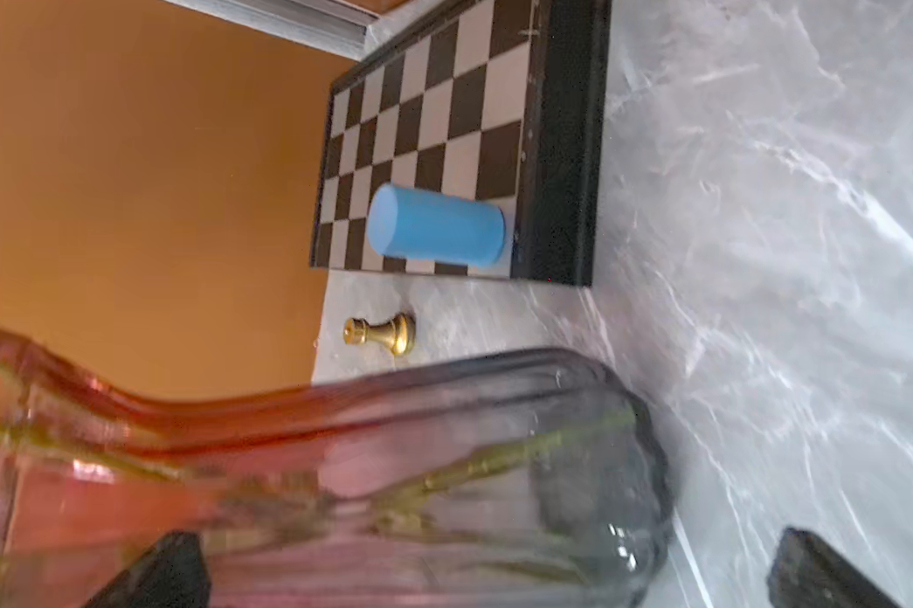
**Question:** Give the lateral move that would center the gripper on the chessboard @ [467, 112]. A rough figure will do.
**Answer:** 13 mm to the left

